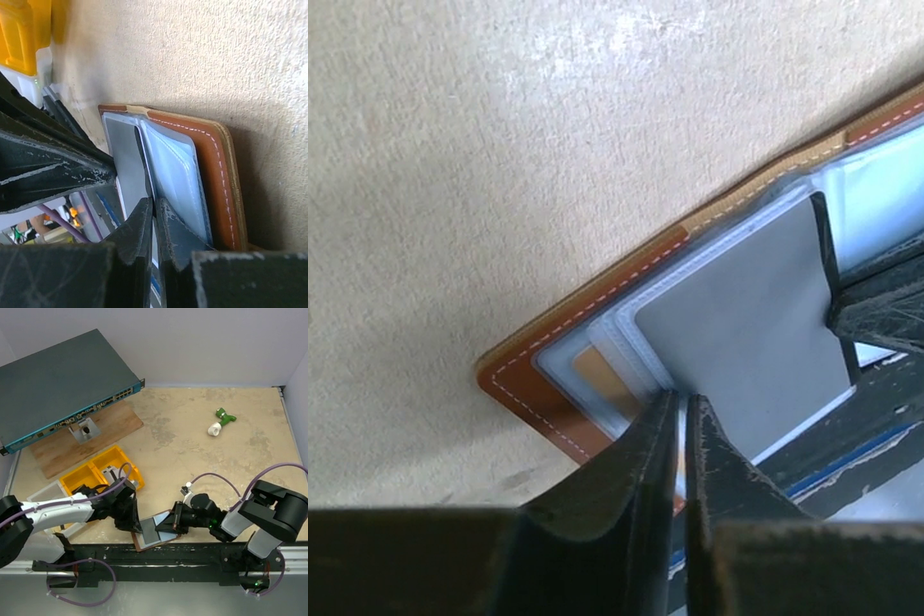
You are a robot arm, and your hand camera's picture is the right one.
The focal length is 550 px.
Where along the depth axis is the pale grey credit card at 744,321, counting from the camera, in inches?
Approx. 5.6 inches

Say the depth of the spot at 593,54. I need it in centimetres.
Approx. 9.6 centimetres

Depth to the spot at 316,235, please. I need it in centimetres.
Approx. 9.8 centimetres

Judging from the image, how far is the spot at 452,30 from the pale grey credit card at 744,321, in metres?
Approx. 0.092 metres

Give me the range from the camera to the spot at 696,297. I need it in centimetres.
Approx. 13.2 centimetres

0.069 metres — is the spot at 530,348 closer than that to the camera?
No

